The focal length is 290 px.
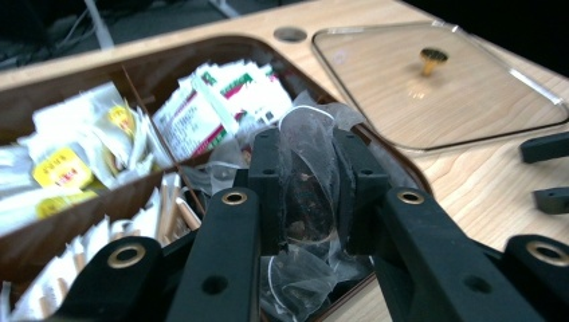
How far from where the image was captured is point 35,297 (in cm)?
14.7

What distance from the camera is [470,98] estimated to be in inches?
13.59

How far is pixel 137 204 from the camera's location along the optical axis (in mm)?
184

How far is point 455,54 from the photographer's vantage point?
41.3 centimetres

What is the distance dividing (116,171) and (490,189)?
0.997 feet

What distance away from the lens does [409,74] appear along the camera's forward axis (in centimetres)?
37.3

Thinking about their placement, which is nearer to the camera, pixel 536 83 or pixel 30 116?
pixel 30 116

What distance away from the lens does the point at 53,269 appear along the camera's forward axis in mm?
163

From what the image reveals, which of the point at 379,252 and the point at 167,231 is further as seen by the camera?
the point at 167,231

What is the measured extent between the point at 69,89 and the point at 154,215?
15.3 centimetres

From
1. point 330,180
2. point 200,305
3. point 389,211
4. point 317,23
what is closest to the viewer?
point 200,305

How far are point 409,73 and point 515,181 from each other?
179mm

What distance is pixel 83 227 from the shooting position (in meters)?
0.174

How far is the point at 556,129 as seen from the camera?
1.038 feet

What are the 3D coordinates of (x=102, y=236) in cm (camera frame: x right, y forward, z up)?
(-10.7, 17.0, -4.4)

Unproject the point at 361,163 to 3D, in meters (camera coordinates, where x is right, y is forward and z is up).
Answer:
(0.024, 0.091, -0.001)

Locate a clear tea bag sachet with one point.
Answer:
[307,181]

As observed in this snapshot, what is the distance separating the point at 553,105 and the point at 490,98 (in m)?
0.075
